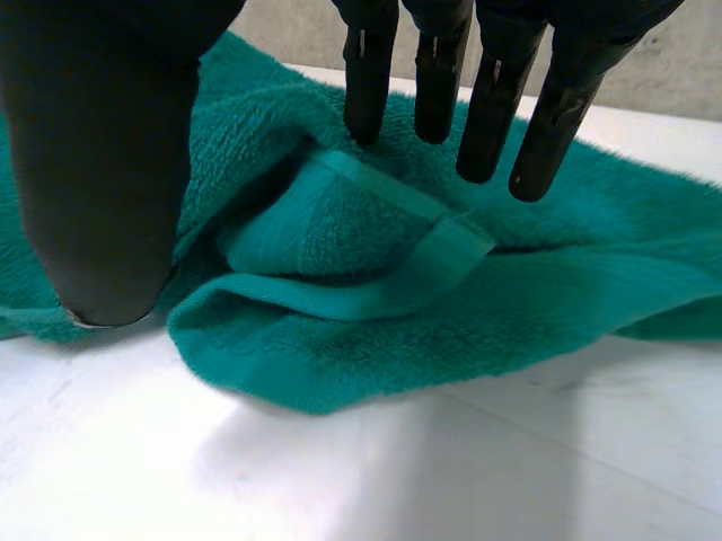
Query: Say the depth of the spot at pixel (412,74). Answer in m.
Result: Approx. 0.676 metres.
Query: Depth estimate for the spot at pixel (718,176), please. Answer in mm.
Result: Approx. 371 millimetres.
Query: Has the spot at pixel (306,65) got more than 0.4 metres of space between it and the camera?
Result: Yes.
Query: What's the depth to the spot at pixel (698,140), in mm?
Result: Approx. 459 millimetres.
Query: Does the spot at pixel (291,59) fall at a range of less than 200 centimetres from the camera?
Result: Yes.
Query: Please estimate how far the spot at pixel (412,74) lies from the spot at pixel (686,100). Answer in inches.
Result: Approx. 14.0 inches.
